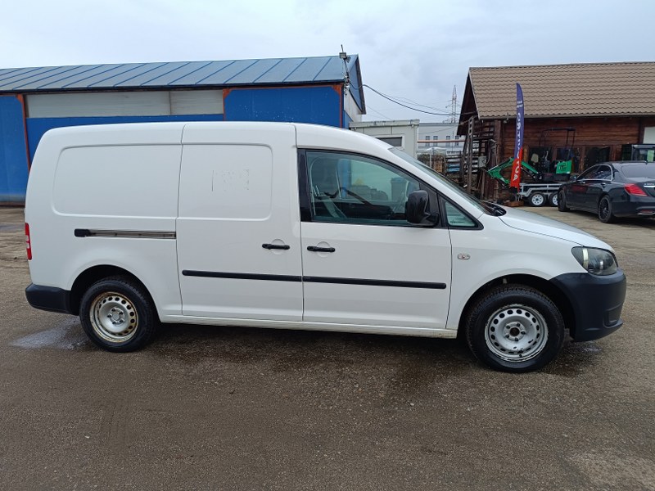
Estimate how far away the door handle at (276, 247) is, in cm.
323.6
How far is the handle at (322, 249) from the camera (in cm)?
318.8
